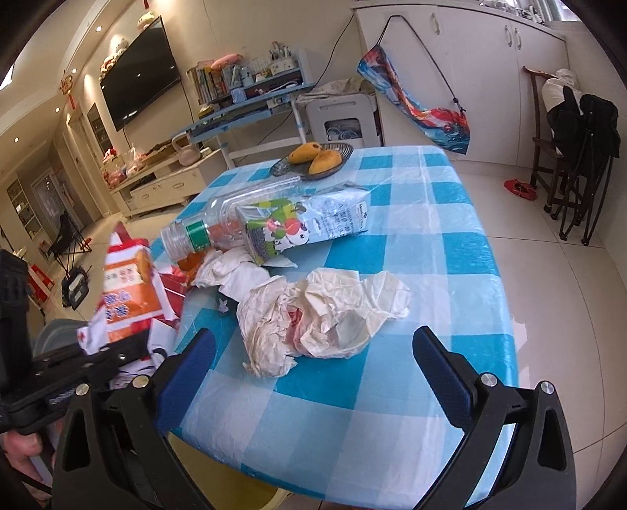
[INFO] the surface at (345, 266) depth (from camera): 20.9 cm
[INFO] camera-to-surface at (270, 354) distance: 13.2 cm
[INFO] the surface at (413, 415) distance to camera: 10.5 cm
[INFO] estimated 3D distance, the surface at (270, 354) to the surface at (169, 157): 188.8 cm
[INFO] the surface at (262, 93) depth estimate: 118.3 cm
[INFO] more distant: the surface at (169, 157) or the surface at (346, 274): the surface at (169, 157)
